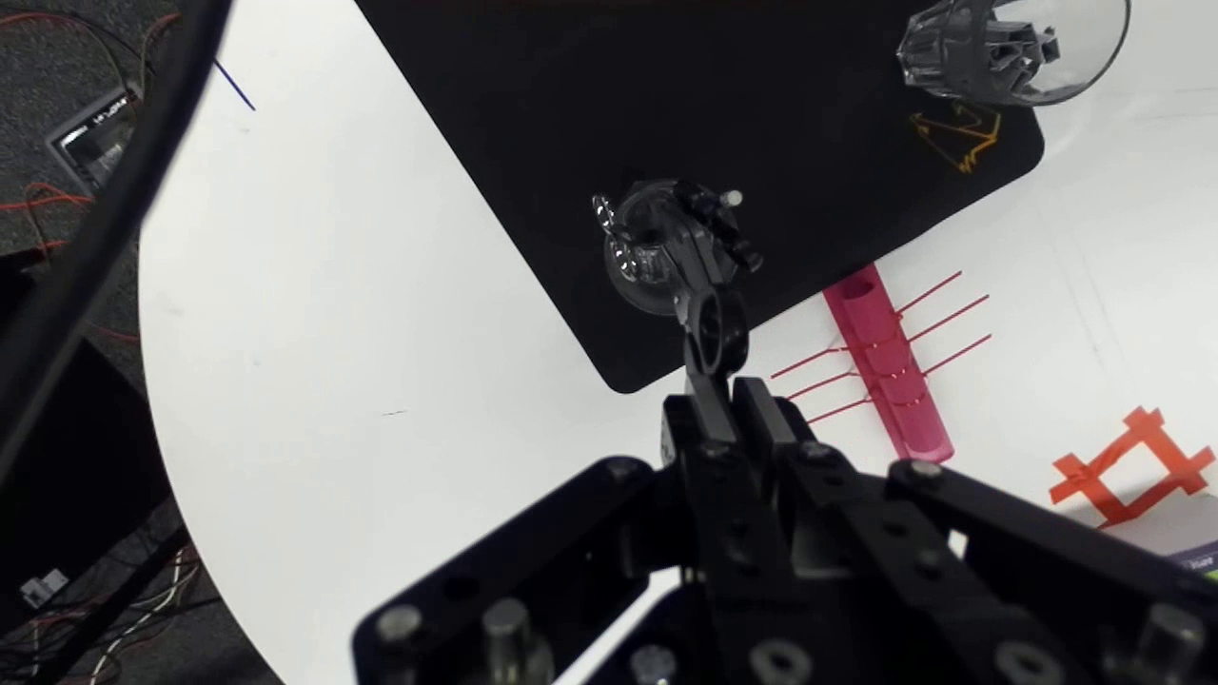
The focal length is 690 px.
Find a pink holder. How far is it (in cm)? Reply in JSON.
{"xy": [891, 365], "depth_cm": 54.1}
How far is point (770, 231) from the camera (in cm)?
52.0
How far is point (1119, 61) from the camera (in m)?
0.492
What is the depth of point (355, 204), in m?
0.510
